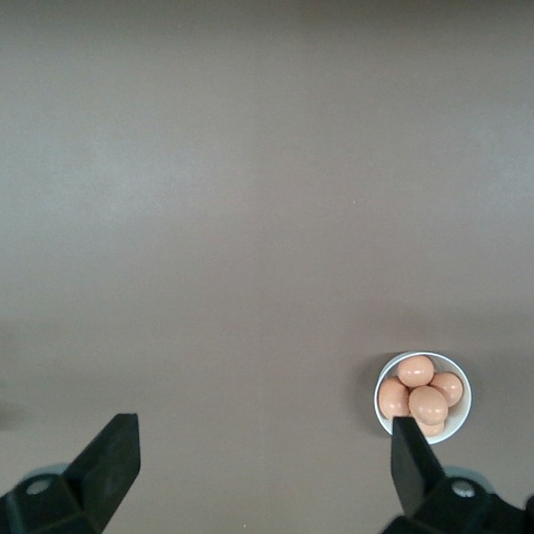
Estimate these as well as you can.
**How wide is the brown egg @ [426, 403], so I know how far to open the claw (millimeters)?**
Somewhere near 42 mm.

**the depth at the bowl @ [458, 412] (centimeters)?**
I'd estimate 52.8 cm.

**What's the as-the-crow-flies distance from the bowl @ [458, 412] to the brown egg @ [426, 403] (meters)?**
Just about 0.060 m.

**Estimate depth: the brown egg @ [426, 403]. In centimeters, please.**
Looks like 50.0 cm.

